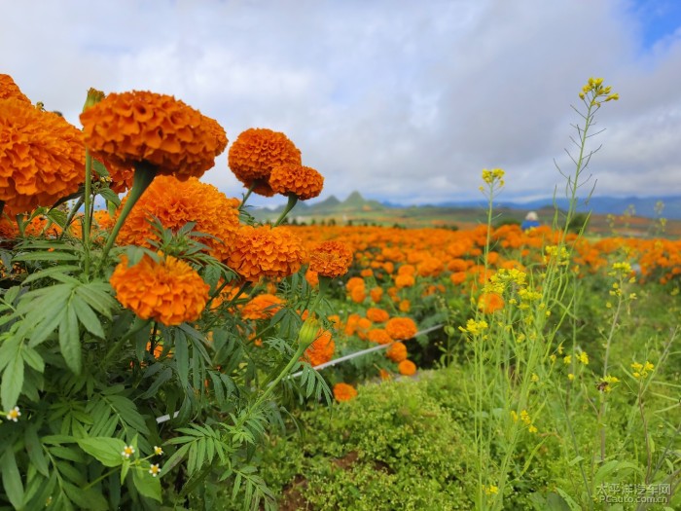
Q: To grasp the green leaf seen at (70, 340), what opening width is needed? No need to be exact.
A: 1 cm
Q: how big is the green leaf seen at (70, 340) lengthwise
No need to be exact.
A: 4 cm
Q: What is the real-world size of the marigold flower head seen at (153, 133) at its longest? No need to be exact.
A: 9 cm
